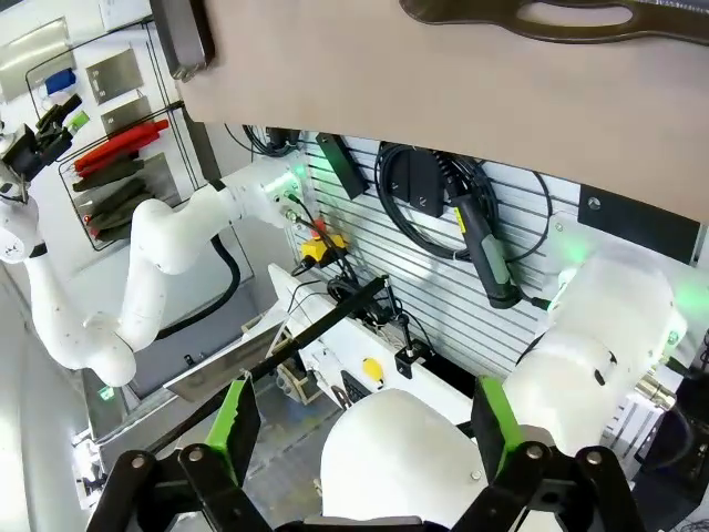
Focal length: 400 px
Input: Would you say the point at (86, 135) sits under 1.4 m away from the camera? (Y/N)
Output: N
Input: Would you say the point at (297, 500) sits under 4.3 m away from the camera? (Y/N)
Output: Y
Input: Would you say the point at (170, 129) sits under 9 m away from the camera? (Y/N)
Output: Y
